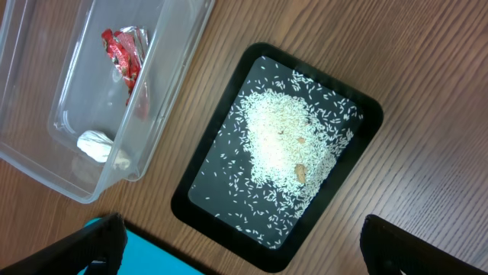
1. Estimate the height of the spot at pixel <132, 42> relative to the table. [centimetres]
2.7
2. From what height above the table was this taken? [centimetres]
35.4
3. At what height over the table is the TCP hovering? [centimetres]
26.7
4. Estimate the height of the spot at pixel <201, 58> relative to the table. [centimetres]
0.0
